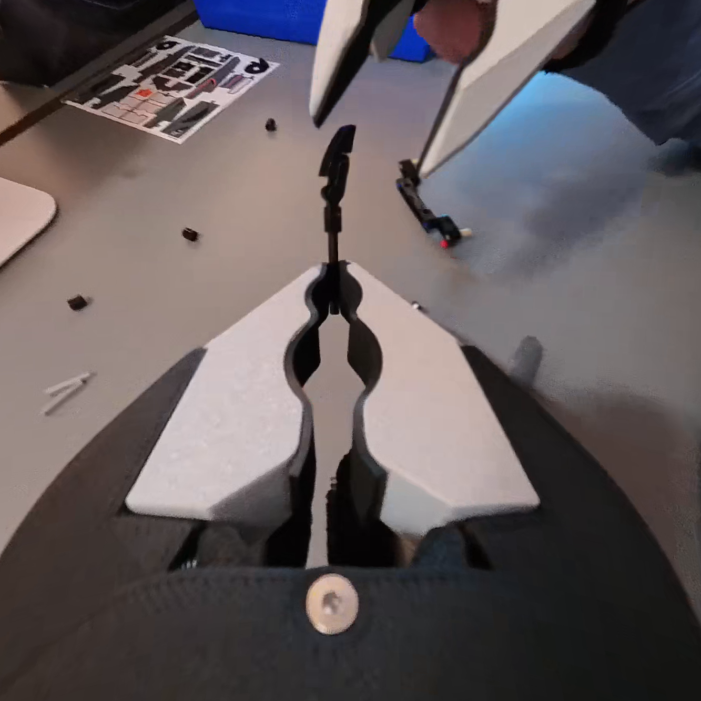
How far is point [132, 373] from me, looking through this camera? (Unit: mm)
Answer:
about 235 millimetres
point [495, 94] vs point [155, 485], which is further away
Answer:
point [495, 94]
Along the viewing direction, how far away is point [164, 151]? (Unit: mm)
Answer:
about 334 millimetres
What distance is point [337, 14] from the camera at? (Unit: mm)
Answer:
about 116 millimetres
